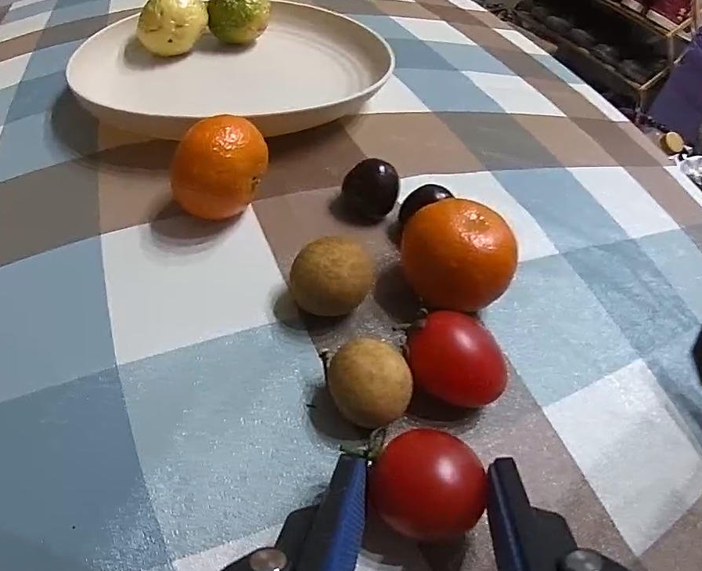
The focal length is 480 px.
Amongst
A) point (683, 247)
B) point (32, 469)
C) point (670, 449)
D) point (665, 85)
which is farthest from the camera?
point (665, 85)

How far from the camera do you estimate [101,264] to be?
0.169 m

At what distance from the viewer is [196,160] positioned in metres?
0.165

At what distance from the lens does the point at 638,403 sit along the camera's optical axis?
16.6cm

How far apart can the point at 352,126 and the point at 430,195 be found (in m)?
0.090

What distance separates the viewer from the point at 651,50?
1.266 metres

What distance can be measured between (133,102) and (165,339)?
0.543 feet

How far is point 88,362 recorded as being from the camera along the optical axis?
0.142m

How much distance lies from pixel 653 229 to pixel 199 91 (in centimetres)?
28.7

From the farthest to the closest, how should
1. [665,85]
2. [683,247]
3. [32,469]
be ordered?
[665,85]
[683,247]
[32,469]

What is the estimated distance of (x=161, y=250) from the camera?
0.178m

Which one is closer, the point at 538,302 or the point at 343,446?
the point at 343,446

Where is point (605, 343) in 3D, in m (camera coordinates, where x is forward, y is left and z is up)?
(0.184, -0.108, -0.023)

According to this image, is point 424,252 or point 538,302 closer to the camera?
point 424,252

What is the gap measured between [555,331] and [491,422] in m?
0.056

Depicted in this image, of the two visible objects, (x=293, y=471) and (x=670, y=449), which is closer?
(x=293, y=471)

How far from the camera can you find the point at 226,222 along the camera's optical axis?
7.61 inches

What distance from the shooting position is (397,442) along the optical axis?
0.116 m

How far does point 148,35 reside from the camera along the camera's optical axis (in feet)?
0.856

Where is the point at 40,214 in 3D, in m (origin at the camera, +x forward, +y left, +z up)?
(0.182, 0.140, 0.036)

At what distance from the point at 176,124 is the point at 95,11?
313 mm

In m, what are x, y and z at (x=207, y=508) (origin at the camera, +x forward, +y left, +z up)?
(0.119, 0.042, -0.060)

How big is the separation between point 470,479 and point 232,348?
0.287ft
